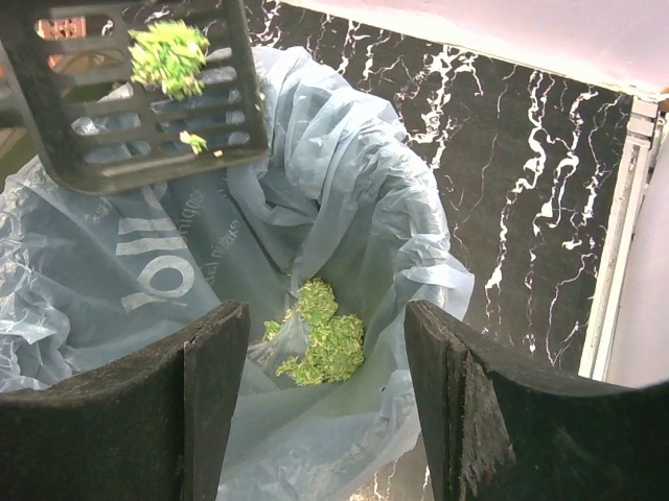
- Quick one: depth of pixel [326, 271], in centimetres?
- The depth is 39.7 centimetres.
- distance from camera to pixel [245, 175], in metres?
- It's 0.261 metres away.
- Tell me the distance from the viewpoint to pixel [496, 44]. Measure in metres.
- 0.554 metres.
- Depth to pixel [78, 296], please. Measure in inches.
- I'd estimate 9.6 inches.
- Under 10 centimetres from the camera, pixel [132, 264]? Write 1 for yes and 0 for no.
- 0
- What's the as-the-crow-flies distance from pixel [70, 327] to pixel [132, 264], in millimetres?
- About 56 millimetres apart.
